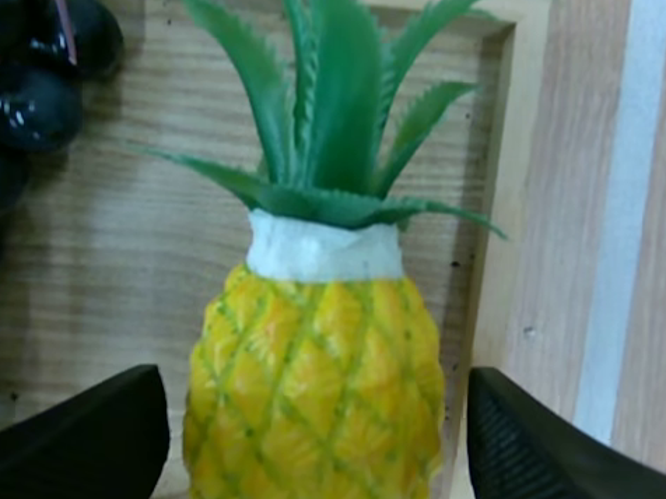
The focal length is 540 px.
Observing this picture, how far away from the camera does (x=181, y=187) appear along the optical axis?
15.5cm

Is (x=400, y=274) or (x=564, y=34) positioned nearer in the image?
(x=400, y=274)

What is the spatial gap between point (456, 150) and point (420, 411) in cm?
7.4

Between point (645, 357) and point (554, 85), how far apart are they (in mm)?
85

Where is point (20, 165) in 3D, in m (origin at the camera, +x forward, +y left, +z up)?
(0.140, 0.077, 0.021)

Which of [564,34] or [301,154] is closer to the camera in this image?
[301,154]

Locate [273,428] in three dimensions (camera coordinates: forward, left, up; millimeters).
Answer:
(99, 11, -32)

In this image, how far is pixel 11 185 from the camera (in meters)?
0.140

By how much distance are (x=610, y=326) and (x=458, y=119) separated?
0.250ft

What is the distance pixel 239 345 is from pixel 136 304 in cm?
6.8

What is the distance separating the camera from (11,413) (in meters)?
0.166

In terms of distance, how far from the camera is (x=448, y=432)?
151 millimetres

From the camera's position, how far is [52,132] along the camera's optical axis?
13.3cm

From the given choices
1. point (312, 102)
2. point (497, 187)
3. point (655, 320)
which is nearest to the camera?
point (312, 102)

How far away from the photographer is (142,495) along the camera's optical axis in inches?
4.36

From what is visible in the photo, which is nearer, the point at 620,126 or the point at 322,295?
the point at 322,295

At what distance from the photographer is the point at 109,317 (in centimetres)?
16.1

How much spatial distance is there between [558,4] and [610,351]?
0.102 metres

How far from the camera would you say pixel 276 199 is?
103 millimetres

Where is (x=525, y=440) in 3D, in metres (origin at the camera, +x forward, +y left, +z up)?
(0.081, -0.030, -0.030)

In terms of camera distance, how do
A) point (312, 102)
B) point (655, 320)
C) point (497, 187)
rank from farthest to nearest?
point (655, 320) → point (497, 187) → point (312, 102)

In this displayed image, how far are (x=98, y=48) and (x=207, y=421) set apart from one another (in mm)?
93

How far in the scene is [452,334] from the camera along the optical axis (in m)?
0.151
